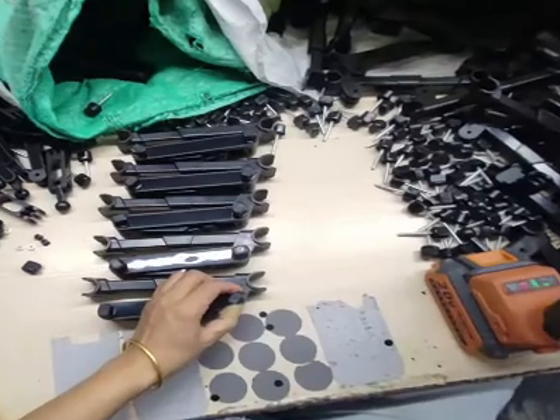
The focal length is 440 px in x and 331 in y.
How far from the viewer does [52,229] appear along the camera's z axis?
1.389ft

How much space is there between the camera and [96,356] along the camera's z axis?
378 millimetres

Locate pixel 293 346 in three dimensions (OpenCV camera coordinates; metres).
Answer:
(0.010, 0.168, 0.409)

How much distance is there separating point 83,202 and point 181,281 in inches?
7.06

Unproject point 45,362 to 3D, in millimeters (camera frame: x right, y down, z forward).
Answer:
(-220, 189, 367)

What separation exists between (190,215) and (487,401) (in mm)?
376

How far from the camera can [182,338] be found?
32.9 centimetres

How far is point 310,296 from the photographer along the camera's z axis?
1.423 ft

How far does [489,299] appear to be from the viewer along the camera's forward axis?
38.8 centimetres

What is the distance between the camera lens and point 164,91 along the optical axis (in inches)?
19.10

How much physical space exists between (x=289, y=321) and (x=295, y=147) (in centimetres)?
24.3

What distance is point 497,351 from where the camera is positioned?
39.3cm

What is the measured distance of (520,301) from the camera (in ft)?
1.24

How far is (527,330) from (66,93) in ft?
1.73

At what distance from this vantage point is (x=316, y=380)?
40.0 centimetres

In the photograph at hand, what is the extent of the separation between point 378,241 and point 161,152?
0.825 feet

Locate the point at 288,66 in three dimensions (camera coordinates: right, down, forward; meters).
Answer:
(0.002, -0.207, 0.517)
